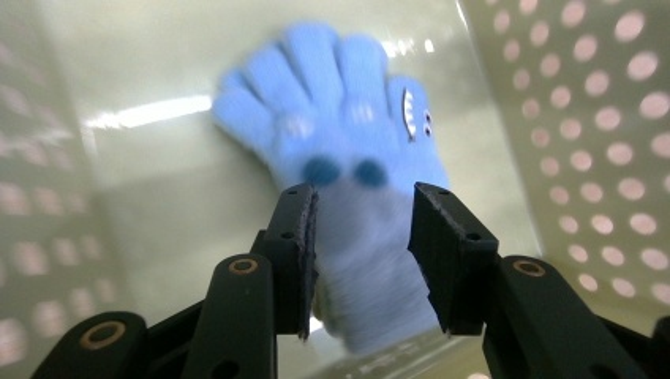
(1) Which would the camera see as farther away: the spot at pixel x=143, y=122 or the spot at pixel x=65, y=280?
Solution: spot at pixel x=143, y=122
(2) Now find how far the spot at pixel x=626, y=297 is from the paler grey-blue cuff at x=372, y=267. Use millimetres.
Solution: 121
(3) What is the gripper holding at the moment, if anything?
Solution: It doesn't appear to be holding anything, as its jaws are open.
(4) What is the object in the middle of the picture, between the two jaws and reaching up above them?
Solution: A knitted glove
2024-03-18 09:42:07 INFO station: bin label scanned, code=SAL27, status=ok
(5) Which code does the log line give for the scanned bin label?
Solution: The scanned bin label's code is SAL27.
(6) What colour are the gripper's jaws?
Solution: Black
